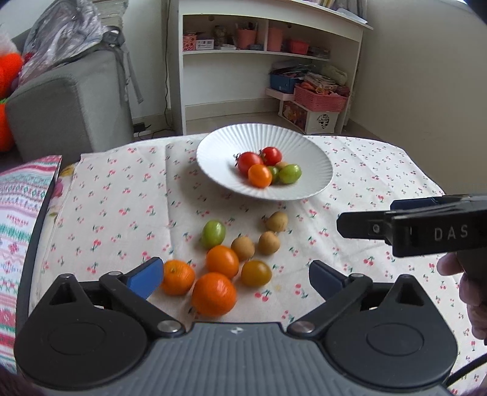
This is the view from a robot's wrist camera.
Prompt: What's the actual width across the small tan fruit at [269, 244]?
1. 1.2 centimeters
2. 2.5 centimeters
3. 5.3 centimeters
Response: 2

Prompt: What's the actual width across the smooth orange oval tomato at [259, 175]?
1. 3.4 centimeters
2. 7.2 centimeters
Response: 1

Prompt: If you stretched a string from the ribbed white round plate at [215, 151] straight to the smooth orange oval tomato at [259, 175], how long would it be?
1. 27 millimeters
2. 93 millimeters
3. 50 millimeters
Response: 2

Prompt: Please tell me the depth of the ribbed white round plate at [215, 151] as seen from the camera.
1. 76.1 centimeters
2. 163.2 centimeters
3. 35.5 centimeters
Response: 3

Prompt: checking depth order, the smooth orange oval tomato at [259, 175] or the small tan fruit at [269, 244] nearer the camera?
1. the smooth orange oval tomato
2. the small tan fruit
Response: 2

